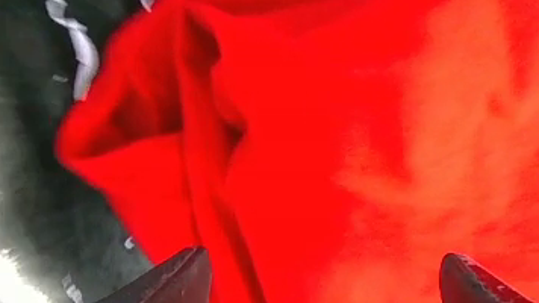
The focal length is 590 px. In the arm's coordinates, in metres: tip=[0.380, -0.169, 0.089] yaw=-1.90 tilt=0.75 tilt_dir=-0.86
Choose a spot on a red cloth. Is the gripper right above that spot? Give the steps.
Red cloth: pixel (506, 85)
Spot straight below the gripper: (276, 231)
Offset right in the picture ≈ 0.085 m
Offset up in the picture ≈ 0.043 m
Picture right, in the arm's axes = (cos(yaw), sin(yaw)) = (cos(-1.90), sin(-1.90)) = (-0.323, -0.946)
Picture up, in the arm's axes = (-sin(yaw), cos(yaw)) = (0.946, -0.323)
Move = offset right * picture right + offset up * picture up = 0.085 * (-0.323, -0.946) + 0.043 * (0.946, -0.323) = (0.013, -0.094) m
New position = tip + move = (0.380, -0.169) + (0.013, -0.094) = (0.393, -0.263) m
Distance to move = sqrt(0.013^2 + (-0.094)^2) = 0.095 m
Lined up (within 0.02 m)? 0.095 >= 0.02, so no
